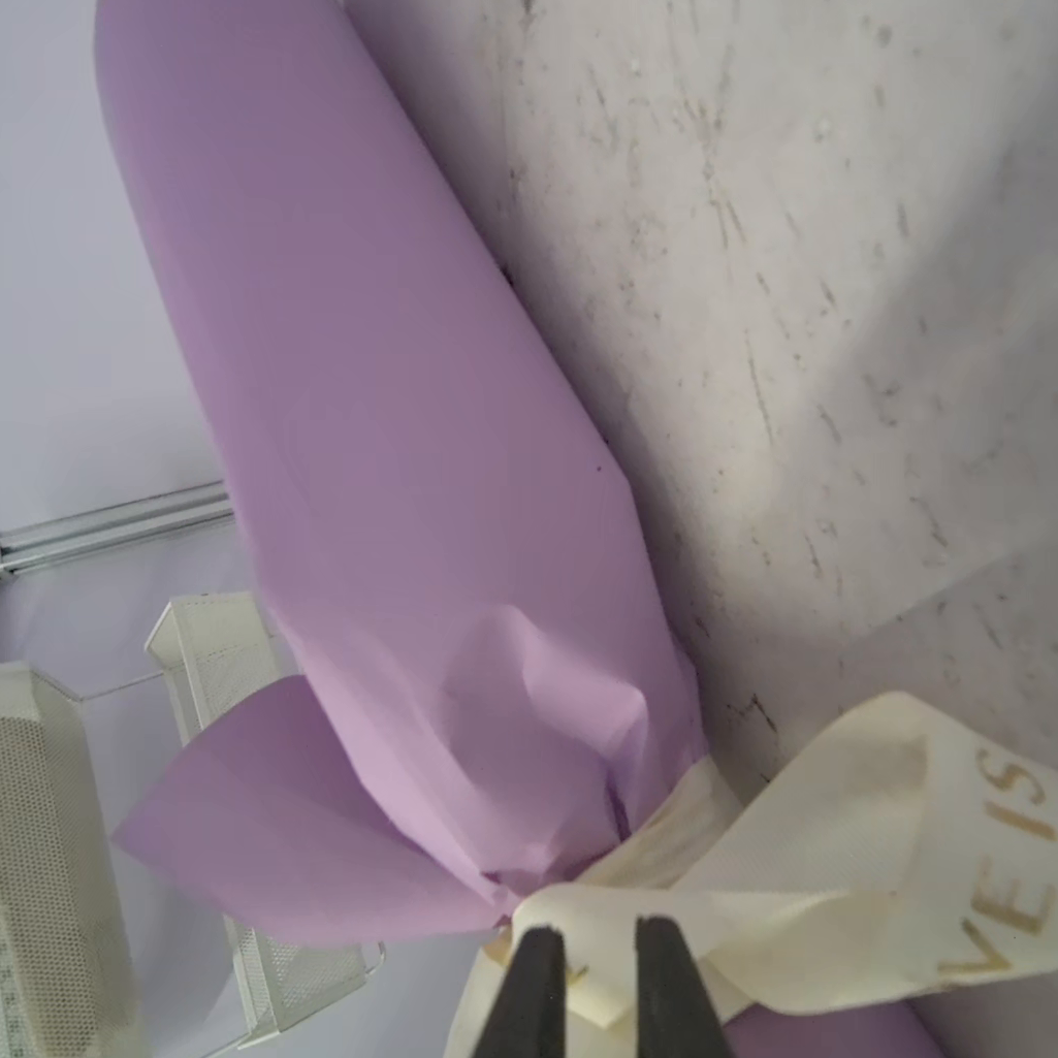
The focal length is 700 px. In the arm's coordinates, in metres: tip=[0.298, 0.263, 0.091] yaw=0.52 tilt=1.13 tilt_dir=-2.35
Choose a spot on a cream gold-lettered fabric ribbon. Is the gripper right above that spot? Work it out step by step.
Cream gold-lettered fabric ribbon: at (954, 879)
Spot straight below the gripper: (968, 741)
Gap right in the image ≈ 0.017 m (as if seen from straight overhead; perspective puts the point's pixel left of the landing spot)
Gap up in the image ≈ 0.010 m (as if seen from straight overhead; perspective puts the point's pixel below the landing spot)
Image right, in the arm's axes = (cos(yaw), sin(yaw)) = (cos(0.52), sin(0.52)) = (0.868, 0.497)
Image up, in the arm's axes = (-sin(yaw), cos(yaw)) = (-0.497, 0.868)
Move = gap right × image right + gap up × image up = 0.017 × (0.868, 0.497) + 0.010 × (-0.497, 0.868) = (0.010, 0.017) m
Target = tip + move = (0.298, 0.263) + (0.010, 0.017) = (0.308, 0.280) m
Distance to move = √(0.010² + 0.017²) = 0.01972 m
Lined up (within 0.02 m)? 0.01972 < 0.02, so yes
